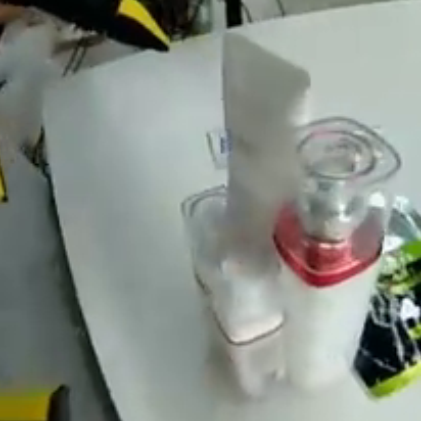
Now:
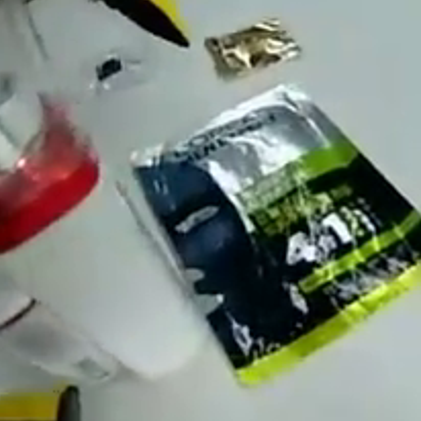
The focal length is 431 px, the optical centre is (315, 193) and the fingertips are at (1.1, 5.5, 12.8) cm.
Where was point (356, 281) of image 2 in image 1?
out of view
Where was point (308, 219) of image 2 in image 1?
[412, 288]
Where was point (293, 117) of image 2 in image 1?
[395, 213]
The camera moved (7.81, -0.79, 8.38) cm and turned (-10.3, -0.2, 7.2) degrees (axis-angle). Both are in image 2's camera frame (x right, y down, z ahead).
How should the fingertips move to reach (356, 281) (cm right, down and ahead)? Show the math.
Match in image 1: out of view, so can't triangulate
Depth by eye ~ 19.6 cm
Right of the camera = (x - centre x) * depth / focal length = (356 - 315) * 19.6 / 431 = 1.9 cm
Down from the camera = (y - centre y) * depth / focal length = (281 - 193) * 19.6 / 431 = 4.0 cm
Offset = (right, down, depth) - fingertips = (1.9, 4.0, 19.6) - (1.1, 5.5, 12.8) = (0.8, -1.5, 6.8) cm
Between the fingers? no
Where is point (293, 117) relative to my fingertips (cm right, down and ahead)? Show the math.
Match in image 1: (395, 213)
Lens distortion: small
Without the rotation = (395, 213) rotated by (10.3, 0.2, -7.2) degrees = (394, 125)
Shift in x = 394 - 293 = 101 px
Pixels from centre = 394 - 315 = 79 px
Depth = (focal length * move right - pixels from centre * move ahead) / shift = (431 * 7.81 - 79 * 8.38) / 101 = (3366.11 - 662.02) / 101 = 2704.09 / 101 = 26.8 cm
Right of the camera = (x - centre x) * depth / focal length = (293 - 315) * 26.8 / 431 = -1.4 cm
Down from the camera = (y - centre y) * depth / focal length = (117 - 193) * 26.8 / 431 = -4.7 cm
Offset = (right, down, depth) - fingertips = (-1.4, -4.7, 26.8) - (1.1, 5.5, 12.8) = (-2.5, -10.2, 14.0) cm
Between the fingers? no
